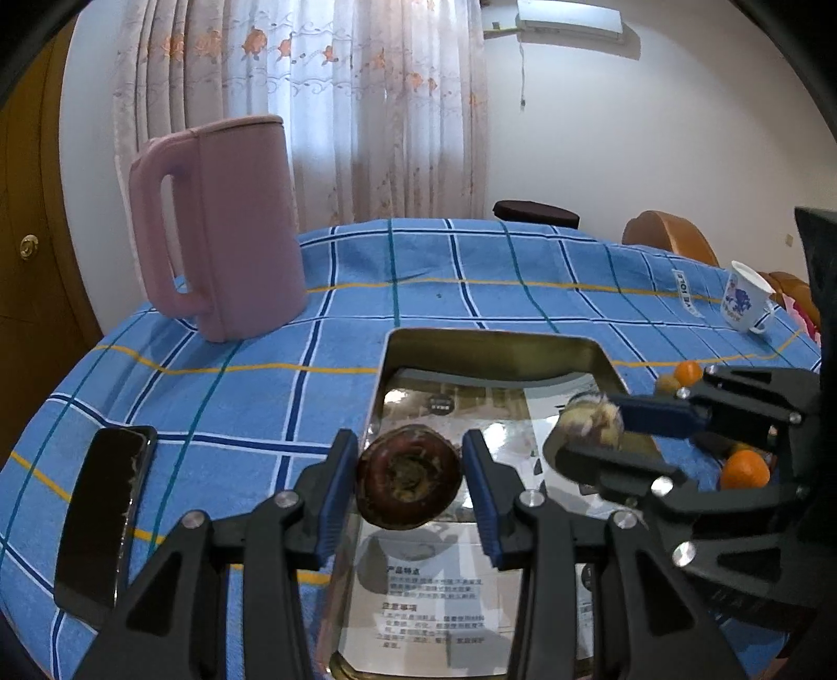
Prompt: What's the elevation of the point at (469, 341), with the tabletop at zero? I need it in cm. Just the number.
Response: 3.5

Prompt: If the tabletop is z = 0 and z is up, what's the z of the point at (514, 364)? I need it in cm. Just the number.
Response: 1.7

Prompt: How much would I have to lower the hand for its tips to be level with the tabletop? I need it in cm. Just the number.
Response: 4.8

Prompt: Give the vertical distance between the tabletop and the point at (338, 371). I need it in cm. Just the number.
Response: 0.0

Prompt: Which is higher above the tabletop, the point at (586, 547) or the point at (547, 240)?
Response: point at (586, 547)

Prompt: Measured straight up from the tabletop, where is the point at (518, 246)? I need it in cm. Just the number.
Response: 3.8

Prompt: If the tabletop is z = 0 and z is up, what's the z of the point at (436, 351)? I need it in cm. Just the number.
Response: 2.6

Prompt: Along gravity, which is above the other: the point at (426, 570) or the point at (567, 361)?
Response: point at (567, 361)

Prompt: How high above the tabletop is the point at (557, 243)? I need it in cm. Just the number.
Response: 4.6

